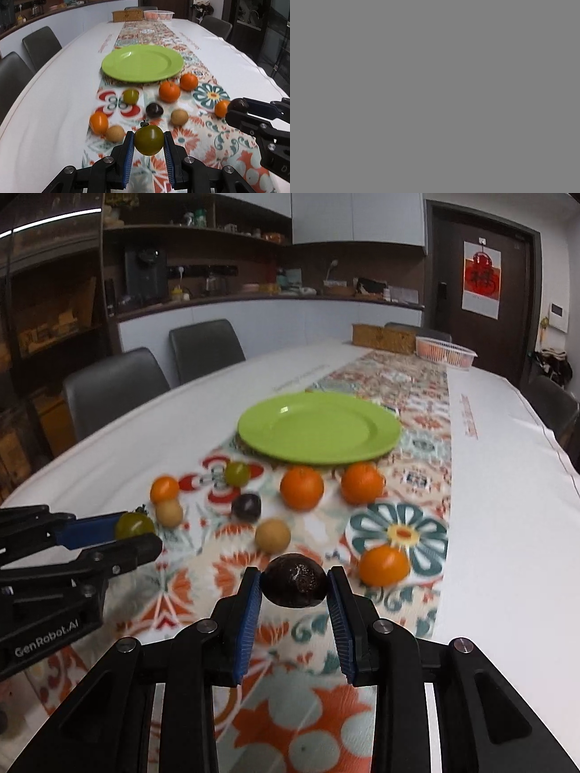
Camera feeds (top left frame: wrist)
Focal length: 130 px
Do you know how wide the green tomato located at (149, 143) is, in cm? The green tomato located at (149, 143) is roughly 3 cm across.
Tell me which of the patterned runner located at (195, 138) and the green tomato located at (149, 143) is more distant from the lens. Looking at the patterned runner located at (195, 138) and the green tomato located at (149, 143), the one further back is the patterned runner.
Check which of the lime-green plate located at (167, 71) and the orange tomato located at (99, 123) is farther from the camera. Looking at the lime-green plate located at (167, 71) and the orange tomato located at (99, 123), the one further back is the lime-green plate.
